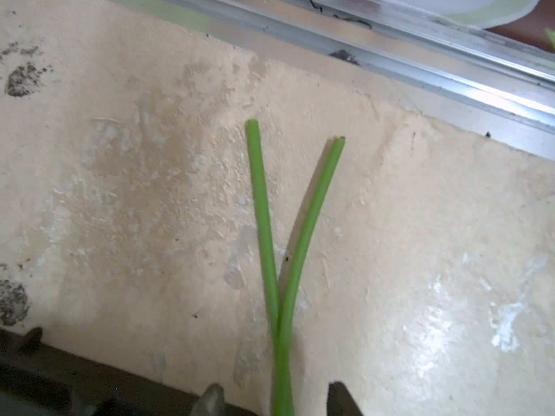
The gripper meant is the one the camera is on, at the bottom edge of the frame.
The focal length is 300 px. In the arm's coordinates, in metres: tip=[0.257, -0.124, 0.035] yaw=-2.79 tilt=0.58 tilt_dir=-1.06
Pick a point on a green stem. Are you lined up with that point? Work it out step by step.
Green stem: pixel (285, 310)
Spot straight below the gripper: (281, 374)
Gap right in the image ≈ 0.001 m
Gap up in the image ≈ 0.023 m
Image right, in the arm's axes = (cos(yaw), sin(yaw)) = (cos(-2.79), sin(-2.79)) = (-0.939, -0.344)
Image up, in the arm's axes = (-sin(yaw), cos(yaw)) = (0.344, -0.939)
Move = gap right × image right + gap up × image up = 0.001 × (-0.939, -0.344) + 0.023 × (0.344, -0.939) = (0.007, -0.022) m
New position = tip + move = (0.257, -0.124) + (0.007, -0.022) = (0.264, -0.146) m
Distance to move = √(0.007² + (-0.022)²) = 0.023 m
Lined up (within 0.02 m)? 0.023 ≥ 0.02, so no
